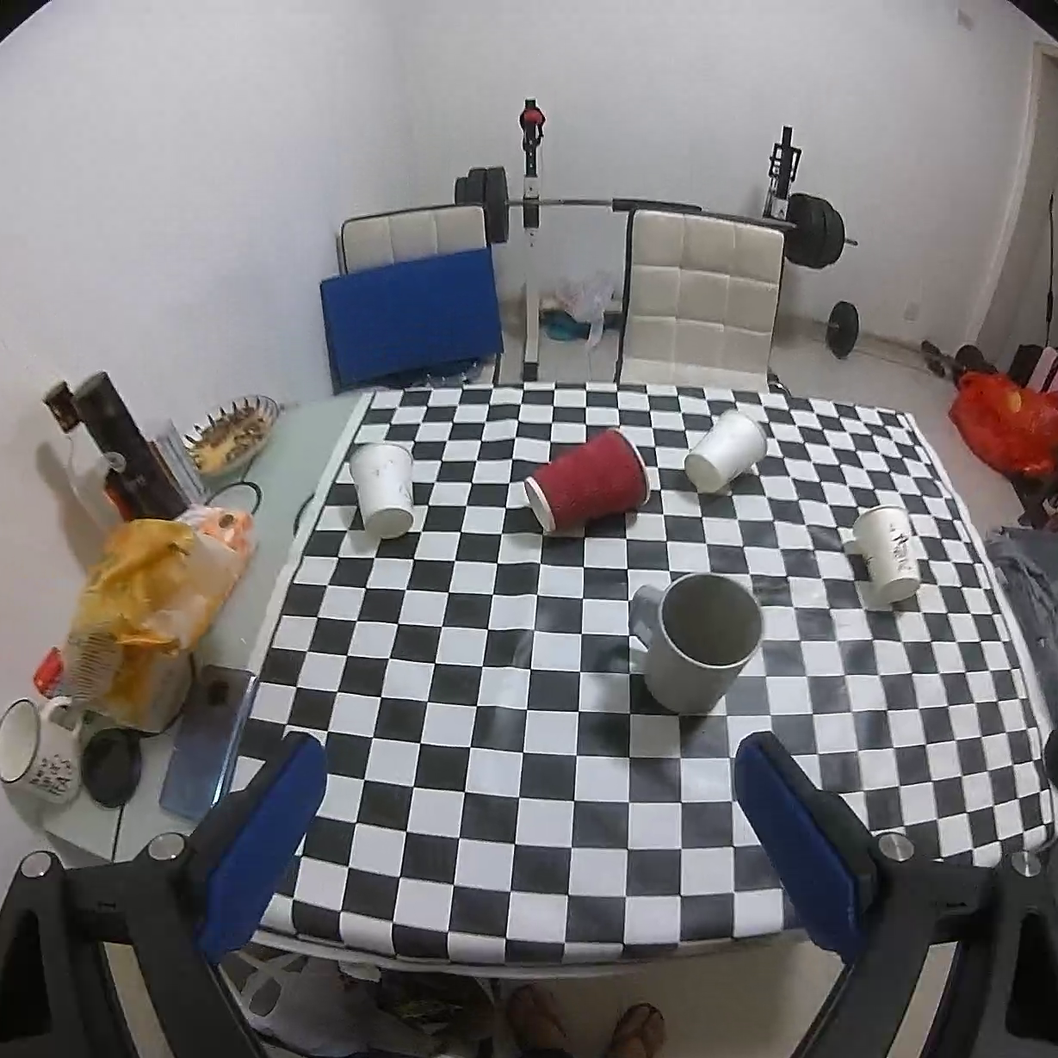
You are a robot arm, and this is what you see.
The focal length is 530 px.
the red ribbed paper cup @ [597, 479] grasp width - 7.3 centimetres
the red ribbed paper cup @ [597, 479] depth from viewpoint - 51.5 centimetres
depth of the white paper cup @ [382, 467] - 54.1 centimetres
approx. length of the red ribbed paper cup @ [597, 479] - 12.0 centimetres
